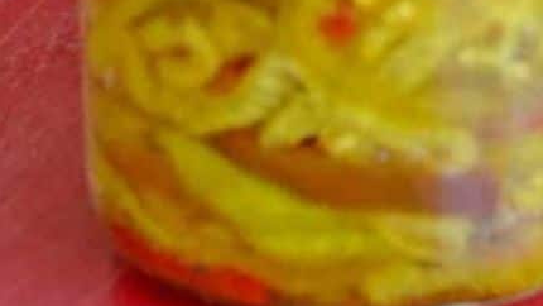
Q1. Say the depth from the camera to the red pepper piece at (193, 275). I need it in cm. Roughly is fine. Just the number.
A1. 67

